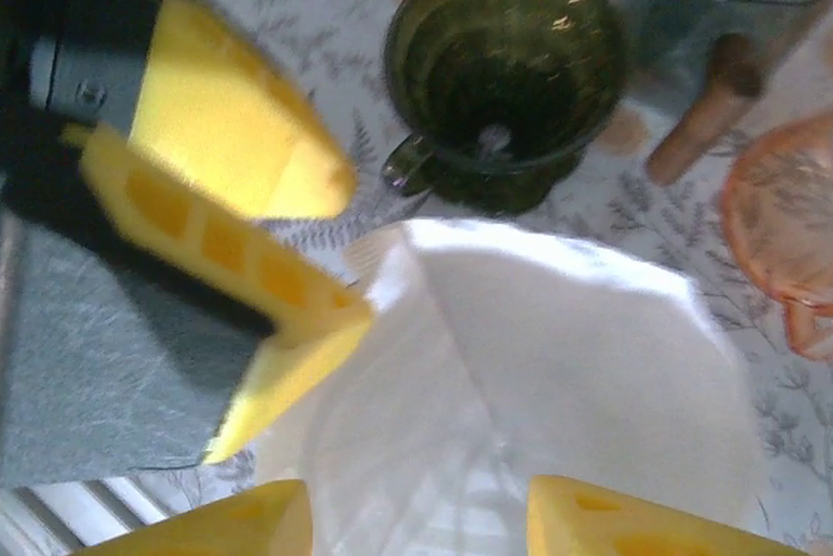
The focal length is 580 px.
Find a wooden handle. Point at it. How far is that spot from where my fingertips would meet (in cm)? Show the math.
Where the fingertips would meet: at (419, 504), depth ~ 9.3 cm
Wooden handle: at (735, 70), depth ~ 22.7 cm
Ahead = object depth - fingertip depth = 22.7 - 9.3 = 13.4 cm
Right of the fingertips ~ 12.7 cm
Down from the fingertips ~ -12.0 cm
Straight-line distance = sqrt(ahead**2 + right**2 + down**2) = sqrt(13.4**2 + 12.7**2 + (-12.0)**2) = 22.0 cm
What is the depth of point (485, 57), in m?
0.296
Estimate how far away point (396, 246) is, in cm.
13.3
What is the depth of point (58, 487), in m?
0.316
